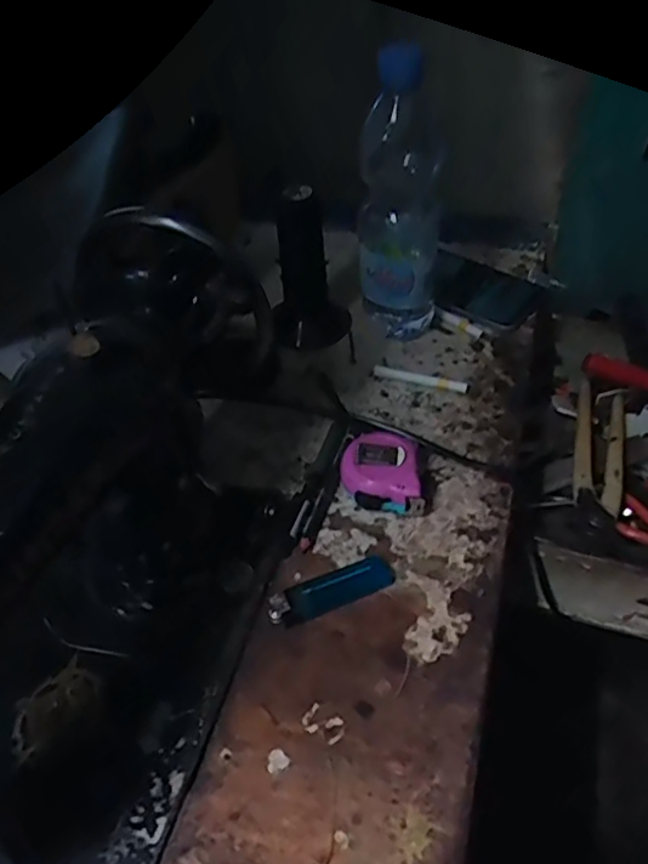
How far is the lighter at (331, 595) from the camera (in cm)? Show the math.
Opposite edges: (268, 615), (393, 568)
True size: about 8.8 cm
Apparent size = sqrt((393 - 268)^2 + (615 - 568)^2) = 134 px
Focal length: about 680 px
Distance from the camera = focal length * true size / apparent size = 680 * 8.8 / 134 = 44.7 cm
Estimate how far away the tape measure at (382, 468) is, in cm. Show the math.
Opposite edges: (339, 473), (420, 474)
True size: about 6.0 cm
Apparent size = sqrt((420 - 339)^2 + (474 - 473)^2) = 81 px
Distance from the camera = focal length * true size / apparent size = 680 * 6.0 / 81 = 50.4 cm
